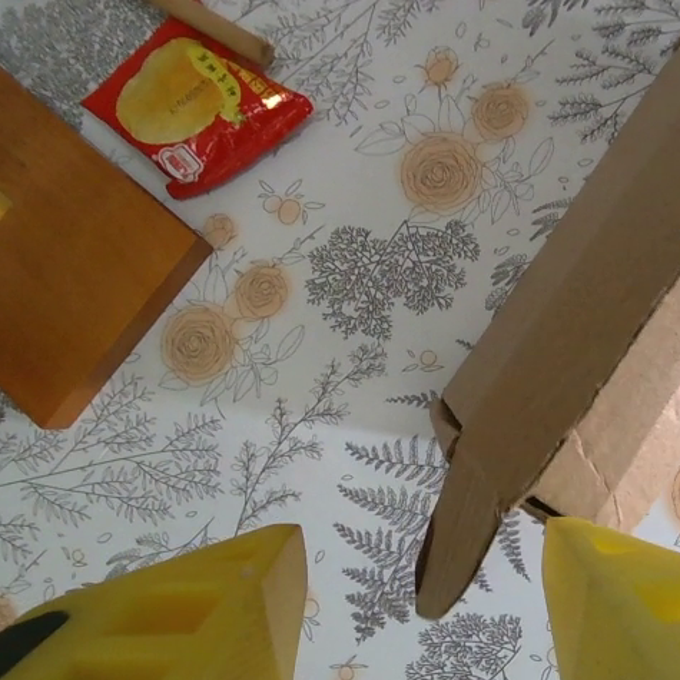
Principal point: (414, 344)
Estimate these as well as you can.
Give three numbers, x, y, z, in mm: the position of the red snack packet relative to the camera, with axes x right, y down, z forward. Answer: -103, -112, 268
